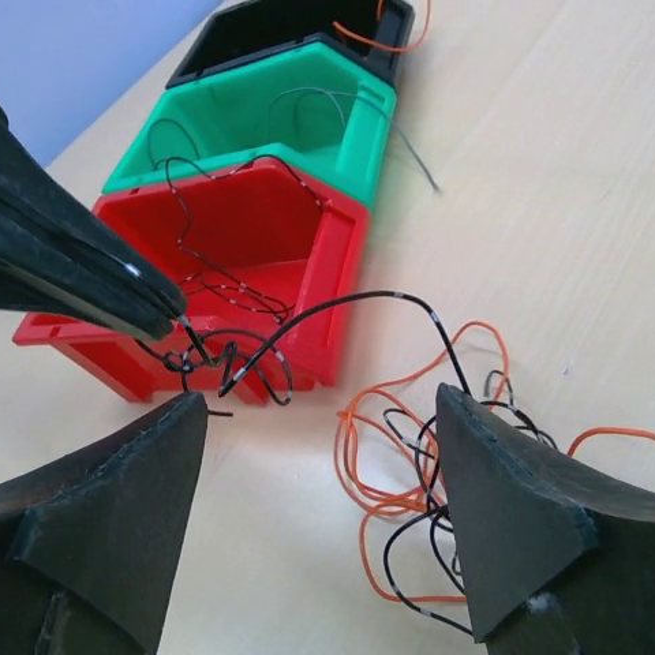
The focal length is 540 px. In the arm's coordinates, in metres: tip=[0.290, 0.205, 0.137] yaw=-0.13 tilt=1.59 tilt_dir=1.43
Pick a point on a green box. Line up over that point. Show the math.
Green box: pixel (224, 119)
Going straight down, the gripper lands at: (426, 540)
Error right in the picture ~ -0.108 m
Error up in the picture ~ 0.325 m
Picture right, in the arm's axes = (cos(yaw), sin(yaw)) = (cos(-0.13), sin(-0.13)) = (0.992, -0.130)
Picture up, in the arm's axes = (-sin(yaw), cos(yaw)) = (0.130, 0.992)
Move = error right * picture right + error up * picture up = -0.108 * (0.992, -0.130) + 0.325 * (0.130, 0.992) = (-0.065, 0.336) m
New position = tip + move = (0.290, 0.205) + (-0.065, 0.336) = (0.225, 0.541) m
Distance to move = sqrt((-0.065)**2 + 0.336**2) = 0.342 m
Lined up already (within 0.02 m)? 0.342 >= 0.02, so no
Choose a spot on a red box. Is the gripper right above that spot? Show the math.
Red box: pixel (288, 238)
Going straight down, the gripper lands at: (426, 540)
Error right in the picture ~ -0.059 m
Error up in the picture ~ 0.192 m
Picture right, in the arm's axes = (cos(yaw), sin(yaw)) = (cos(-0.13), sin(-0.13)) = (0.992, -0.130)
Picture up, in the arm's axes = (-sin(yaw), cos(yaw)) = (0.130, 0.992)
Move = error right * picture right + error up * picture up = -0.059 * (0.992, -0.130) + 0.192 * (0.130, 0.992) = (-0.034, 0.198) m
New position = tip + move = (0.290, 0.205) + (-0.034, 0.198) = (0.256, 0.403) m
Distance to move = sqrt((-0.034)**2 + 0.198**2) = 0.201 m
Lined up (within 0.02 m)? 0.201 >= 0.02, so no
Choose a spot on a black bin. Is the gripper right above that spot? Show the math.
Black bin: pixel (251, 30)
Going straight down, the gripper lands at: (426, 540)
Error right in the picture ~ -0.085 m
Error up in the picture ~ 0.436 m
Picture right, in the arm's axes = (cos(yaw), sin(yaw)) = (cos(-0.13), sin(-0.13)) = (0.992, -0.130)
Picture up, in the arm's axes = (-sin(yaw), cos(yaw)) = (0.130, 0.992)
Move = error right * picture right + error up * picture up = -0.085 * (0.992, -0.130) + 0.436 * (0.130, 0.992) = (-0.028, 0.444) m
New position = tip + move = (0.290, 0.205) + (-0.028, 0.444) = (0.262, 0.649) m
Distance to move = sqrt((-0.028)**2 + 0.444**2) = 0.445 m
Lined up (within 0.02 m)? 0.445 >= 0.02, so no
